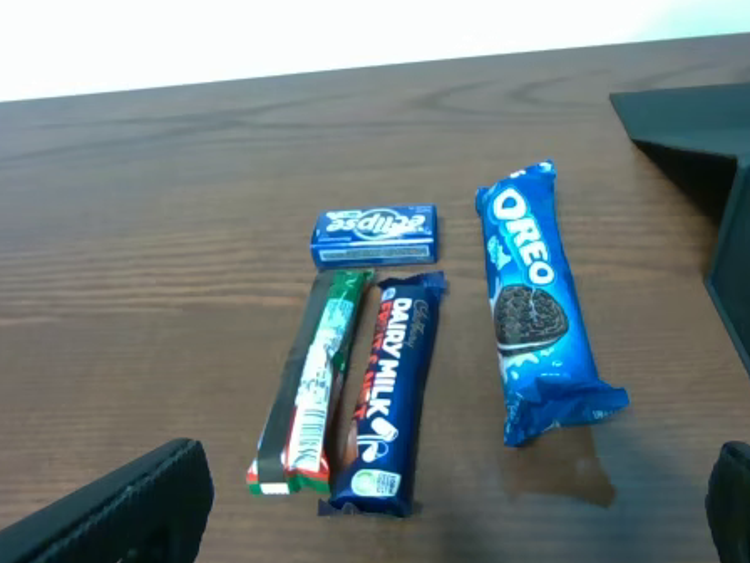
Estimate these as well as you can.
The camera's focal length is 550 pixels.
<question>Teleop check: in the wrist view, should I jog up or down to line up with the dark blue wrapper at (374, 483), and how far?
Options: up by 10 cm | down by 10 cm</question>
<answer>down by 10 cm</answer>
<question>I need to know whether the Oreo packet at (556, 394) is less than 6 cm from the hand's fingertips.
Options: Yes | No</question>
<answer>No</answer>
<question>Along the line the hand is pointing, how far ahead of the fingertips does the dark blue wrapper at (374, 483) lie?
Options: 9 cm | 20 cm</question>
<answer>9 cm</answer>
<question>Work out how far left or right the dark blue wrapper at (374, 483) is from the claw.
Options: left by 3 cm | right by 3 cm</question>
<answer>left by 3 cm</answer>
